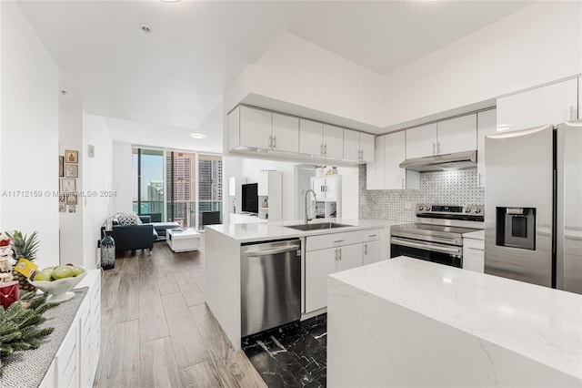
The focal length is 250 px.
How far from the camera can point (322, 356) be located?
6.66 ft

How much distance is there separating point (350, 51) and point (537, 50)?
1.59 m

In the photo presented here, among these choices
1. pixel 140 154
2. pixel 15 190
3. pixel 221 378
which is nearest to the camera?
pixel 15 190

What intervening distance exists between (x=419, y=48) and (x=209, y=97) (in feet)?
8.01

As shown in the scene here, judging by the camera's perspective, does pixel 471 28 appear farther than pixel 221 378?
Yes

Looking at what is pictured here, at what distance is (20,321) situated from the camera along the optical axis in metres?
0.94

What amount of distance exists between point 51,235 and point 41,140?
30.1 inches

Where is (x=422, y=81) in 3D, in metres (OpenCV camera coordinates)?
(1.51, -1.29, 2.87)

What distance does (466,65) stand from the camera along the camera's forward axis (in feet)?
8.21

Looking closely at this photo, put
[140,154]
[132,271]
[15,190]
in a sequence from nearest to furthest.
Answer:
1. [15,190]
2. [132,271]
3. [140,154]

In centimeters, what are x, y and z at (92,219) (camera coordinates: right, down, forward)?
(-327, 43, 412)

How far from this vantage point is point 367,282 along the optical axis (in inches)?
47.8

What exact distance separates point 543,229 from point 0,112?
11.6 feet

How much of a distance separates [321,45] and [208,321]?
309cm

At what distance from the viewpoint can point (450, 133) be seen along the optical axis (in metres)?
2.85

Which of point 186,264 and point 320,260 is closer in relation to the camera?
point 320,260

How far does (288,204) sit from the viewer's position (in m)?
5.83

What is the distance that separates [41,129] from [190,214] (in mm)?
6739

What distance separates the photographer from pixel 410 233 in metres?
2.91

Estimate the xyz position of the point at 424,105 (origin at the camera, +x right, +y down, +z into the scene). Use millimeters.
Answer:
(1518, -1010, 2854)

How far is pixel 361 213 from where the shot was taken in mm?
3799

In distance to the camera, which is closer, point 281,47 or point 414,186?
point 281,47

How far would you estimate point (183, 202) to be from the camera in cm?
817
